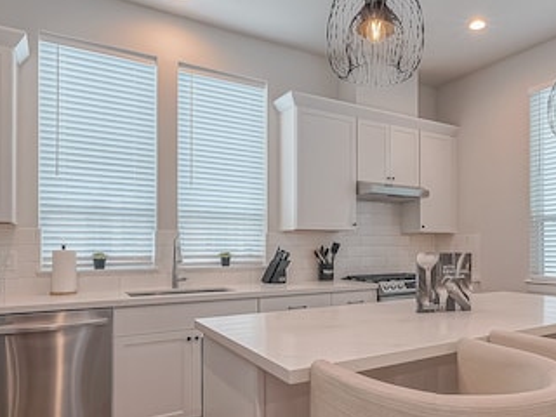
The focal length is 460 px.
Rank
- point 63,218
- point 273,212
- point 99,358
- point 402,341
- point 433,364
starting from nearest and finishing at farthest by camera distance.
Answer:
point 402,341
point 433,364
point 99,358
point 63,218
point 273,212

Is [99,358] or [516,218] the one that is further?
[516,218]

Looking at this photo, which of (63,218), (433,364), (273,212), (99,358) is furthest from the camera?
(273,212)

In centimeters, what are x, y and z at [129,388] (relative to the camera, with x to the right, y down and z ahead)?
(-89, 113, 302)

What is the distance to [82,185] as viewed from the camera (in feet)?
11.9

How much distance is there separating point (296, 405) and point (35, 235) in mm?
2633

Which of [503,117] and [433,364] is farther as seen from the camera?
[503,117]

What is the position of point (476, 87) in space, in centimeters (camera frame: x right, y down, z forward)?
(210, -126, 461)

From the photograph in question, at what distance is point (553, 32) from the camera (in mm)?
3686

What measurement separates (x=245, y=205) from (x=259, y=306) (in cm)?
106

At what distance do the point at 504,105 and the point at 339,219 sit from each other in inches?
78.9

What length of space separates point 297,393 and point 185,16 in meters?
3.37

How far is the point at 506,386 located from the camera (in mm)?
1097

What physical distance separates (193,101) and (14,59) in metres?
1.18

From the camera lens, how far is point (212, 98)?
408cm

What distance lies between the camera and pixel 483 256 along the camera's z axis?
4.39 m

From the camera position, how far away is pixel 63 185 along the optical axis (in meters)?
3.59

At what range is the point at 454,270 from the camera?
6.52ft

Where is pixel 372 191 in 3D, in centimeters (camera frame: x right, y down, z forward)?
(89, -14, 414)

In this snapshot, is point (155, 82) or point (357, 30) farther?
point (155, 82)

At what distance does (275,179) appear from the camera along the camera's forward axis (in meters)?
4.23

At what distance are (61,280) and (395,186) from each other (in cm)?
276

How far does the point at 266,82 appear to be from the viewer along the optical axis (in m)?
4.25
